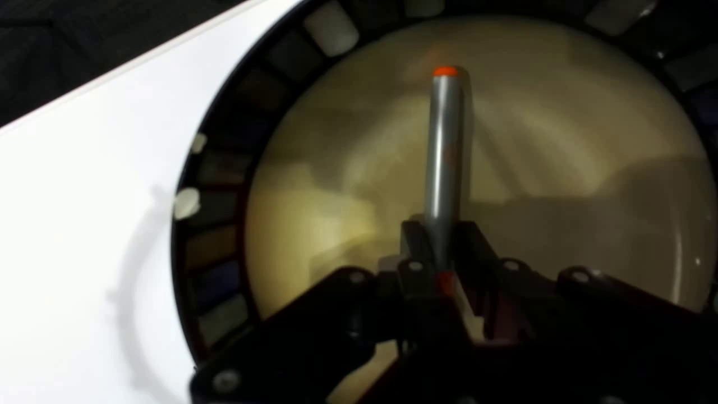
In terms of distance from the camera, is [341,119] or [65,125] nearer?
[341,119]

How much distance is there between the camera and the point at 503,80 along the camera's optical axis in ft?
0.50

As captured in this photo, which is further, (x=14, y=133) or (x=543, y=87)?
(x=14, y=133)

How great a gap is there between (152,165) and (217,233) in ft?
0.23

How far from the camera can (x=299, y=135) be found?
0.15 m

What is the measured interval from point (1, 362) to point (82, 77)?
819 millimetres

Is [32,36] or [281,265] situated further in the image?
[32,36]

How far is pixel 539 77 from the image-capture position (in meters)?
0.15

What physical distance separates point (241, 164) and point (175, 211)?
2.7cm

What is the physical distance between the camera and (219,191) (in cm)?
13.9

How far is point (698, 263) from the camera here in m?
0.15

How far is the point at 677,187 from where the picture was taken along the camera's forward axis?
0.15 metres

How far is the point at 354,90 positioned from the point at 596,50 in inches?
3.17

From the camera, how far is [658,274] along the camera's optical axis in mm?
160

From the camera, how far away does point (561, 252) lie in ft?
0.57

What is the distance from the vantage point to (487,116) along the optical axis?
0.16m

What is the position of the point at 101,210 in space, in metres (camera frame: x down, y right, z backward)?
(0.003, -0.126, -0.199)

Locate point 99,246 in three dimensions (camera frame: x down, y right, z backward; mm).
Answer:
(21, -131, -205)

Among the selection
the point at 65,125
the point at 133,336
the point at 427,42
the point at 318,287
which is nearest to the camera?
the point at 318,287

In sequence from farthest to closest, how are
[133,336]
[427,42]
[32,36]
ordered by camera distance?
[32,36]
[133,336]
[427,42]

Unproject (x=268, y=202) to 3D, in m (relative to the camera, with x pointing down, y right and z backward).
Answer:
(-0.001, -0.036, -0.159)

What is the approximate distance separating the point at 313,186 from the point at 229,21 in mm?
76

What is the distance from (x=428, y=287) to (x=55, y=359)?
0.745ft
